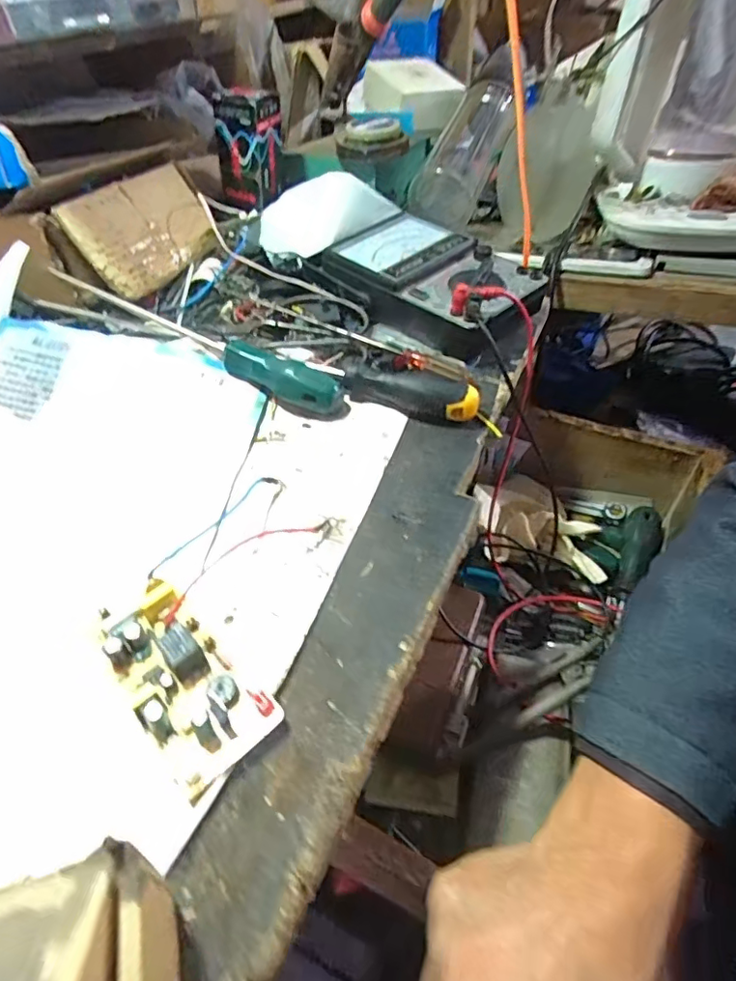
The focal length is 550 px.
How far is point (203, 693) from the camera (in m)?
0.24
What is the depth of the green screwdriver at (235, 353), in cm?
42.8
